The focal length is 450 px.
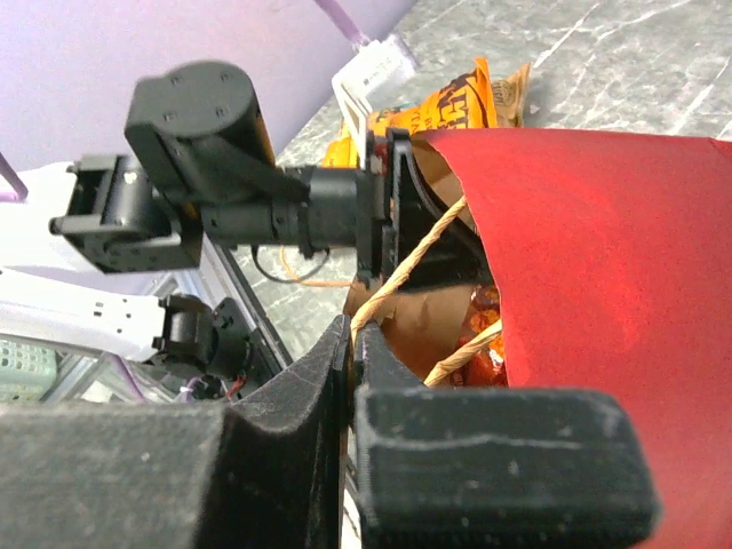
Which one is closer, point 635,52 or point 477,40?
point 635,52

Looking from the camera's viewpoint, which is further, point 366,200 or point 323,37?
point 323,37

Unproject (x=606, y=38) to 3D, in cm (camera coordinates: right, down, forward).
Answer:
(27.2, -27.3, 52.1)

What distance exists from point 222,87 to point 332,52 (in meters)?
0.559

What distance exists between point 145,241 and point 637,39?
54.8 centimetres

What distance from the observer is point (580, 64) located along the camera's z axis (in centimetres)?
52.6

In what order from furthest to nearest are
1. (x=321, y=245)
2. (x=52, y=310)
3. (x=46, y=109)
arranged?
(x=46, y=109) → (x=52, y=310) → (x=321, y=245)

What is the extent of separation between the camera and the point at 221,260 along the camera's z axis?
73.0cm

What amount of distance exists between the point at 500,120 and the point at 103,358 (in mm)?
763

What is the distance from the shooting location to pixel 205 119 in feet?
0.744

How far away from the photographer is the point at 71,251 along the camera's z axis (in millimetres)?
290

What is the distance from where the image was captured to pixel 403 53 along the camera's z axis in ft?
0.822

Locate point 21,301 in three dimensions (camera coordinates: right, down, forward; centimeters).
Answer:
(-32.2, 2.7, 40.4)

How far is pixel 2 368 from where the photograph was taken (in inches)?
30.31

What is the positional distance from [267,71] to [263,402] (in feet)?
2.353

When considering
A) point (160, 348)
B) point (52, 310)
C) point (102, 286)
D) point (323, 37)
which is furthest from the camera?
point (102, 286)

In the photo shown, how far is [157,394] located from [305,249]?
0.513 m

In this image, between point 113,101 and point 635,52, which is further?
point 113,101

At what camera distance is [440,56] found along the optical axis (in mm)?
649

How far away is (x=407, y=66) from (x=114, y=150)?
566 mm

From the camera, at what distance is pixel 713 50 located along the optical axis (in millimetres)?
453

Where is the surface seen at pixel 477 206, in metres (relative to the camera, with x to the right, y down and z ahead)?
(0.049, -0.031, 0.213)

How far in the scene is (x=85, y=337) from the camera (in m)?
0.450
